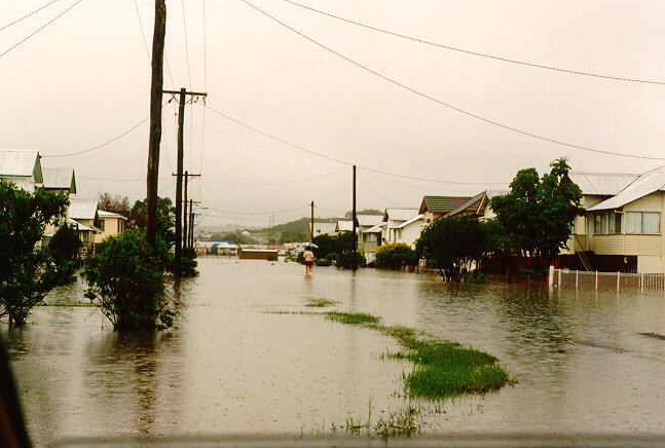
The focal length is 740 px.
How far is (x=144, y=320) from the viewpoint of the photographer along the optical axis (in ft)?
48.9

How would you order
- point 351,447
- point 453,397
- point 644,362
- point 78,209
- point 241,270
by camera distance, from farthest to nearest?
1. point 78,209
2. point 241,270
3. point 644,362
4. point 453,397
5. point 351,447

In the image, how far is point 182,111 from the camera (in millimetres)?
36280

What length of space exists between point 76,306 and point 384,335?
9.22m

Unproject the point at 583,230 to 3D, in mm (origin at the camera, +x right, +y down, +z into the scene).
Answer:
(16090, 429, 47759)

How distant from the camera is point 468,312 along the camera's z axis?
69.8ft

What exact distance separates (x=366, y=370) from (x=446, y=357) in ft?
5.59

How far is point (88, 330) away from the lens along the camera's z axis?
47.7 feet

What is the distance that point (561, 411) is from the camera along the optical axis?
8148 millimetres

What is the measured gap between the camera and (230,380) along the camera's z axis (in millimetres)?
9702

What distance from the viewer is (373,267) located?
249 ft

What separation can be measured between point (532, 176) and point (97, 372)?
3646cm

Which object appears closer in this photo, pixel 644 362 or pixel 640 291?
pixel 644 362

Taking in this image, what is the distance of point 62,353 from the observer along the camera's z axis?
11.4 meters

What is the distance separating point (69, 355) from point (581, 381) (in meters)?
7.49

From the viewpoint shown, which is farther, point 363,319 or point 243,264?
point 243,264

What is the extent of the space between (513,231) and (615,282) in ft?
31.2

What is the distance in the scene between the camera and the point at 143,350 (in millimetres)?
12066

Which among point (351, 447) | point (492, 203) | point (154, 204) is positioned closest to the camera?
point (351, 447)

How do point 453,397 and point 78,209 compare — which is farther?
point 78,209

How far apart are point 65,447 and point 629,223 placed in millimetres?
40806

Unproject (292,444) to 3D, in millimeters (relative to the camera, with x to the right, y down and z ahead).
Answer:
(-356, 1957, 6598)

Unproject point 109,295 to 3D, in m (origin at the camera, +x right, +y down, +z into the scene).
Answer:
(-4.35, 1.39, 14.45)
